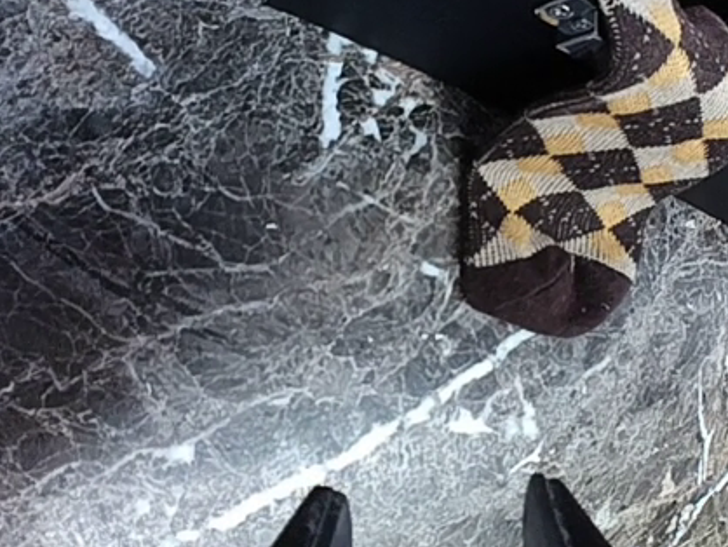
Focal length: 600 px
Which direction, right or left, would a robot push the marble @ (173, 310) to get it to the metal latch @ (568, 14)?
right

Picture the camera frozen in place: which way must the sock @ (565, 190) move to reach the horizontal centre of the image?
left

If the metal latch @ (568, 14) were pushed to the sock @ (565, 190), would it move closer to the viewer or farther from the viewer?
farther

Say the robot moves its gripper 8cm forward in the direction it's pointing. Would the fingertips end up short of where they'd be level with the marble @ (173, 310)? Reply YES or NO.
NO

